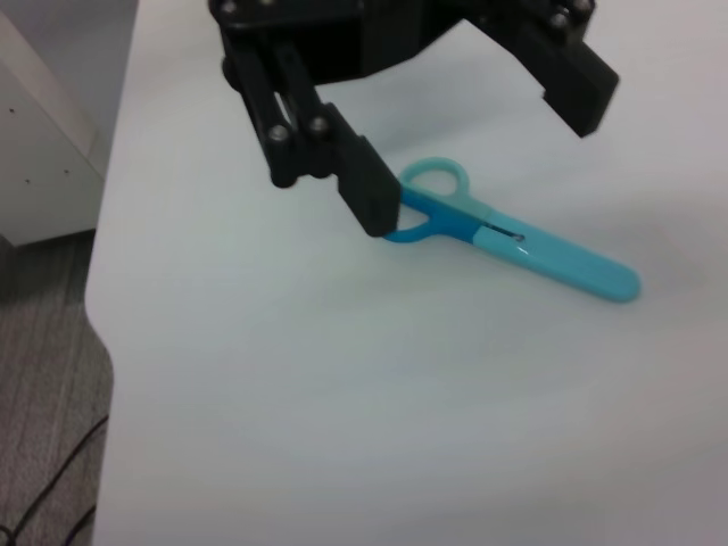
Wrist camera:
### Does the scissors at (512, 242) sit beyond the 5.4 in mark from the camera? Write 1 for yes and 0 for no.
1

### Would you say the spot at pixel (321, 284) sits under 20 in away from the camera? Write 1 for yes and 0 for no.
1

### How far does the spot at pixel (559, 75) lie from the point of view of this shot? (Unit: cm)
It's about 20.1 cm away.

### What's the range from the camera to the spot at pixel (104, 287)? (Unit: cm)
The depth is 34.9 cm.

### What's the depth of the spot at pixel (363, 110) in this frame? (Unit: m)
The camera is 0.371 m from the spot at pixel (363, 110).

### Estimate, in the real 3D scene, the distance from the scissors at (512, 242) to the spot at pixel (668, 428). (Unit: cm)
That's roughly 9.2 cm.

